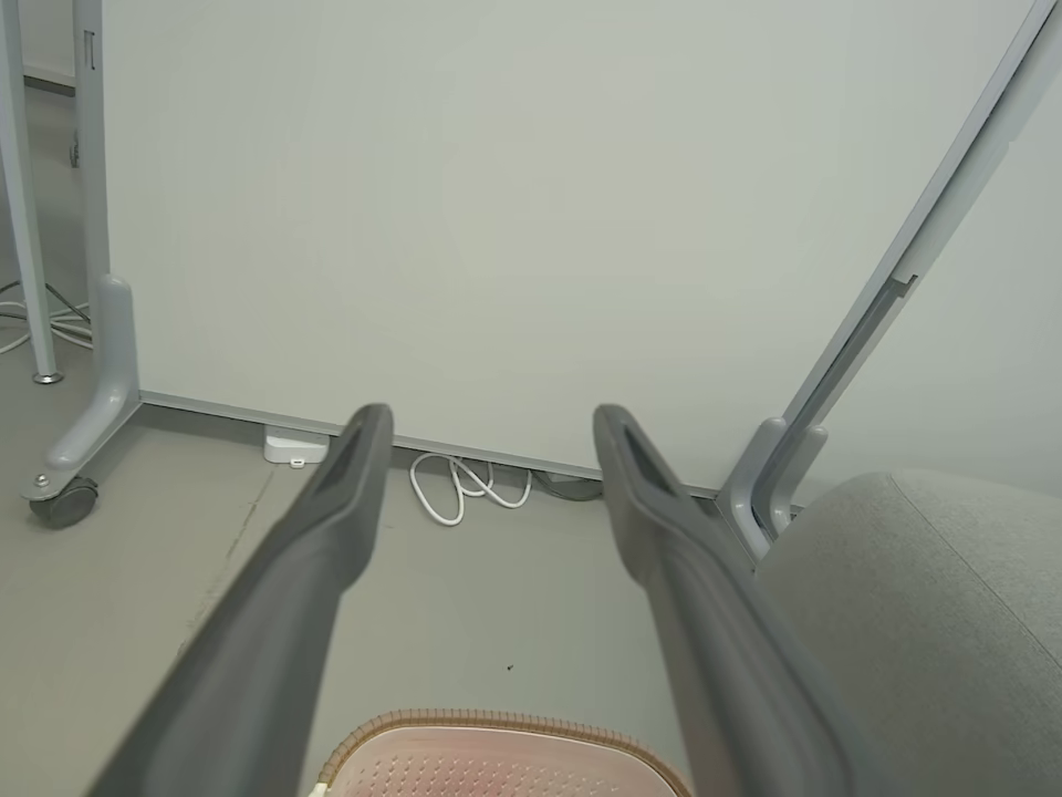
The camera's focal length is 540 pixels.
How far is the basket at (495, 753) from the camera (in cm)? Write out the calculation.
Actual size ~ 24.3 cm
Edges: (333, 753), (651, 753)
Apparent size = 651 - 333 = 318 px
Depth = focal length * actual size / apparent size = 540 * 24.3 / 318 = 41.3 cm
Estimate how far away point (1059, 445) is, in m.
0.91
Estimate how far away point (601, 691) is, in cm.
62.8
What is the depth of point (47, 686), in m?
0.47
